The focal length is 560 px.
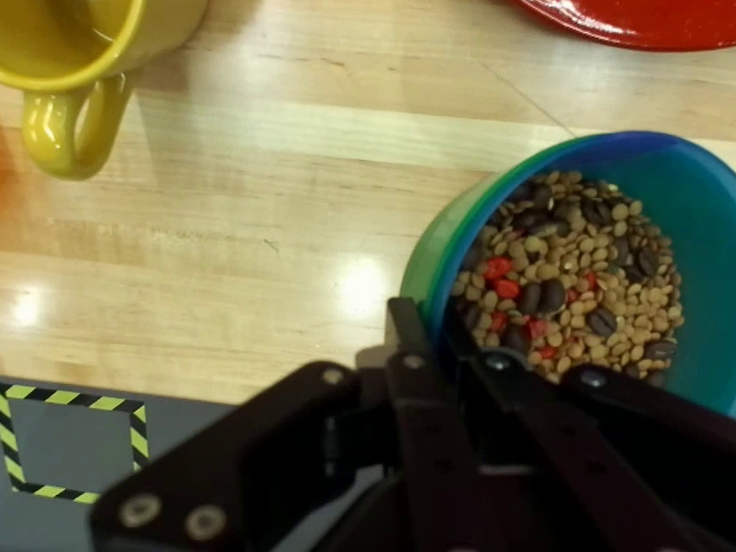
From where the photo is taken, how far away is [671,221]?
0.212 metres

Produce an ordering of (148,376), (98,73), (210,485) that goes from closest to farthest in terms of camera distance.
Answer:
1. (210,485)
2. (98,73)
3. (148,376)

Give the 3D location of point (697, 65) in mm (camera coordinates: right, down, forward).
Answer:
(157, -101, 284)

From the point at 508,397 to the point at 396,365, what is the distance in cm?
2.5

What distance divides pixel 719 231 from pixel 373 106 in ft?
0.540

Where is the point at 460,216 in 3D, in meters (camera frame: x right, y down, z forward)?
(0.026, -0.017, 0.165)

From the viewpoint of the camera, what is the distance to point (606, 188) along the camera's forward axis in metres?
0.215

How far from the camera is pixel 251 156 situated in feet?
0.994

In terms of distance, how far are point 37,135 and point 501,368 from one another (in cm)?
18.5

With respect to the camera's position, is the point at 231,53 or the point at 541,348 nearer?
the point at 541,348

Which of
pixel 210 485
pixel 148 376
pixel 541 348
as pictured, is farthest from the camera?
pixel 148 376

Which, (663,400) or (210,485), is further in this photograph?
(663,400)

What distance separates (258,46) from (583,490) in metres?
0.259

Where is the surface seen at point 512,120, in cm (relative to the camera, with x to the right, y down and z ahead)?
(7.4, -8.0, 29.5)

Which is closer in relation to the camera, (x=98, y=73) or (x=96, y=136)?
(x=98, y=73)

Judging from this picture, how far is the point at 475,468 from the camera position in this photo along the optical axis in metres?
0.088

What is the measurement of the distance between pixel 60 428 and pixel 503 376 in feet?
6.095

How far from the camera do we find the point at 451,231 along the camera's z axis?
0.531 ft

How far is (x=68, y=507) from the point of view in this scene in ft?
5.844

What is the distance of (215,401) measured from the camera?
1.225 feet

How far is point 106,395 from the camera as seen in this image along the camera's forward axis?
1593mm

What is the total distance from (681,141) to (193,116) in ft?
0.736

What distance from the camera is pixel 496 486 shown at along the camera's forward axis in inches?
3.63
